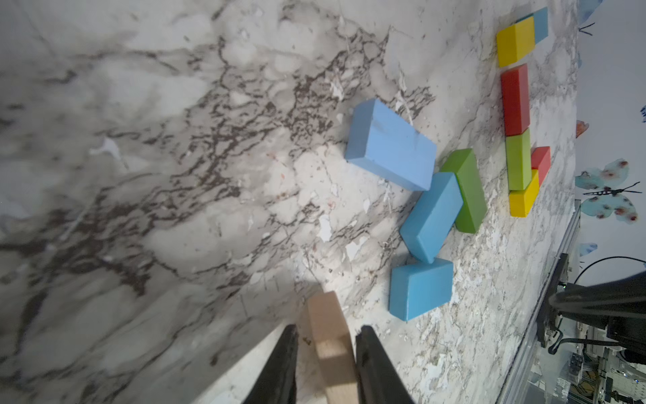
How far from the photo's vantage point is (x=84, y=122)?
0.213 feet

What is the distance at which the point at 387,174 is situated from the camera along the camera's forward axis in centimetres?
12.9

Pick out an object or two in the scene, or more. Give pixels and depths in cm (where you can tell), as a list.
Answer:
- tan block [325,307]
- green block [466,190]: 17.4 cm
- marble table [140,140]: 7.2 cm

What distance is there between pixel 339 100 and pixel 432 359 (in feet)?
0.687

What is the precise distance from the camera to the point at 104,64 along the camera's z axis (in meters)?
0.066

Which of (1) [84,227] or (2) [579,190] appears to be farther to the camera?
(2) [579,190]

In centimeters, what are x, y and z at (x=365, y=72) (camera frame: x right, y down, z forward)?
(2.2, -7.0, 12.6)

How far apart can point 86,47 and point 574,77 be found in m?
0.716

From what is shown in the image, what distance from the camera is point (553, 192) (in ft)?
1.376

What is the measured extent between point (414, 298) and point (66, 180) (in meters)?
0.166

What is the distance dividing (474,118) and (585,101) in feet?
1.902

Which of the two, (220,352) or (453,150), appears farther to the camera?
(453,150)

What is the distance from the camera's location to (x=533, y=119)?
1.018ft

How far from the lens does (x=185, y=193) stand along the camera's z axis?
80 millimetres

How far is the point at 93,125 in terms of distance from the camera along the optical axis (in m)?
0.066

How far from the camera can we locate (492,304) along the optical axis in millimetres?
270

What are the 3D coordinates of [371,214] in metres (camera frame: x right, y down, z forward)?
(0.028, 0.005, 0.137)

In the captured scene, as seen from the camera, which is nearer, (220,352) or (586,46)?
(220,352)
